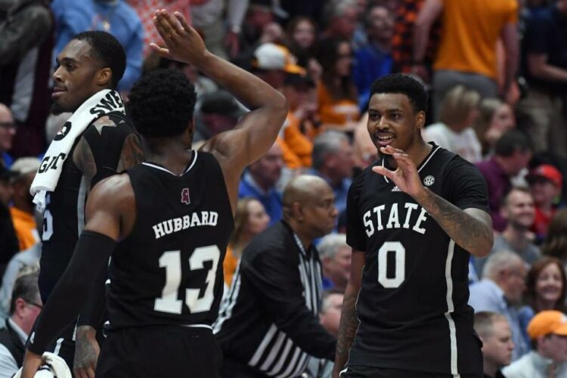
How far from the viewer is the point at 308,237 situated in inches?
548

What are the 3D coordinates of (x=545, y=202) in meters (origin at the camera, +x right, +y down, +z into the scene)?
(2.52, 0.13, 22.77)

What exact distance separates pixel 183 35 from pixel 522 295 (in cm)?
941

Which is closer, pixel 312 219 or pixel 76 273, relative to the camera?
pixel 76 273

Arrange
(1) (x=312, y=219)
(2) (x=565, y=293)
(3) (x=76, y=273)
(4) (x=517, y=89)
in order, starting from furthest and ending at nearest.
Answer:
(4) (x=517, y=89) → (2) (x=565, y=293) → (1) (x=312, y=219) → (3) (x=76, y=273)

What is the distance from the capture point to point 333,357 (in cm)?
1311

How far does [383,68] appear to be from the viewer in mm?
26828

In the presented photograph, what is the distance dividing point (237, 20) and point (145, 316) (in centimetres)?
1588

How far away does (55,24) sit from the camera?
1916 centimetres

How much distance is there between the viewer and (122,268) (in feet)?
29.4

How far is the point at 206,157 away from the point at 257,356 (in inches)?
175

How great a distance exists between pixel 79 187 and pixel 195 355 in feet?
3.96

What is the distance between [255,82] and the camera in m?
9.73

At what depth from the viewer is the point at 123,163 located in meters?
9.76

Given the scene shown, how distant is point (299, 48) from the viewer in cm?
2516

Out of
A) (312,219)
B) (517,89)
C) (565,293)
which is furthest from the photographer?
(517,89)

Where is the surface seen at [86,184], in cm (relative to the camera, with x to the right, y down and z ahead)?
(-82, -2, 990)

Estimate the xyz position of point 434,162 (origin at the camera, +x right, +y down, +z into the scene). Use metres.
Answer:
(0.63, -0.11, 9.95)

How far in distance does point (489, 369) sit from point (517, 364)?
2.30 ft

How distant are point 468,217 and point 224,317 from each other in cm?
466

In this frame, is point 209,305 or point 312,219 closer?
point 209,305

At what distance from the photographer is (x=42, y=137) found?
19375mm

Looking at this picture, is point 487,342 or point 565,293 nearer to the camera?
point 487,342
